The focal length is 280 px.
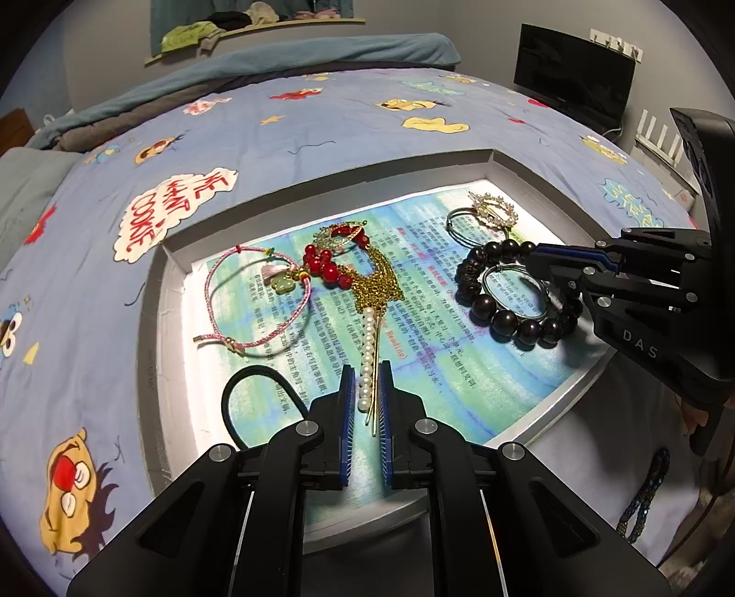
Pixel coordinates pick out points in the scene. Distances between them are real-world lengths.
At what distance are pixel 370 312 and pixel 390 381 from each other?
5.8cm

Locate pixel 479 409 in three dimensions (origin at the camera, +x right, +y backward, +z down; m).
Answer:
(0.053, -0.120, 0.051)

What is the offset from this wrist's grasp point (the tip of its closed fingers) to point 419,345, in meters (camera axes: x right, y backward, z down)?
(0.027, -0.013, -0.013)

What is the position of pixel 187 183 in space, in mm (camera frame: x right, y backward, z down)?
(-211, -261, -140)

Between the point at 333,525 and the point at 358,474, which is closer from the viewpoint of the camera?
the point at 333,525

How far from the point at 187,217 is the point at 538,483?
0.983ft

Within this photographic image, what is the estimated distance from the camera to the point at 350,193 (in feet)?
0.657

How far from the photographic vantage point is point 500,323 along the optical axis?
14.1 centimetres

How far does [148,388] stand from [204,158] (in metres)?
0.339

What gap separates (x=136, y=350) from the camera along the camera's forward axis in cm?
10.4

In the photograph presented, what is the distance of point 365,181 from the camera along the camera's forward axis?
0.199 metres

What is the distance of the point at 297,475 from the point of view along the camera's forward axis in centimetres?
6.0

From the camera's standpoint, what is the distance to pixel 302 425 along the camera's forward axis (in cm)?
7.7

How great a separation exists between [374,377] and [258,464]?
7.5 centimetres

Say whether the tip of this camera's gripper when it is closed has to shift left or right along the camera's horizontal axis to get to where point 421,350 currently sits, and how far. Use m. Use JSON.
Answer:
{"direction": "right", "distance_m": 0.028}

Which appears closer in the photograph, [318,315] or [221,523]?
[221,523]

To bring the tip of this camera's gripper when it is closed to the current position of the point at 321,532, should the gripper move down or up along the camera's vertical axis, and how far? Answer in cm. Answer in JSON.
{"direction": "down", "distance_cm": 3.9}

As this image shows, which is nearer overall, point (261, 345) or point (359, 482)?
point (359, 482)

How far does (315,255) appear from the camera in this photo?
0.178 metres

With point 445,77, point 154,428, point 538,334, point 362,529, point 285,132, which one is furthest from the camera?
point 445,77

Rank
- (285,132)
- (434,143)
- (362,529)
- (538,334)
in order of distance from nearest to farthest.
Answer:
(362,529), (538,334), (434,143), (285,132)

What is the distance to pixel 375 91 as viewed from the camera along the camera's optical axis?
1.672 feet

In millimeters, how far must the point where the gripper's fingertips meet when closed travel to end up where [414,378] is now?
23

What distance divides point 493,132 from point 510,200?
221mm

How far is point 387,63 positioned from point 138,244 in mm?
1107

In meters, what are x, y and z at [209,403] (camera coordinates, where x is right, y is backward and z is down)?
(-0.081, -0.122, 0.052)

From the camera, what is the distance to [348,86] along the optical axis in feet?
1.816
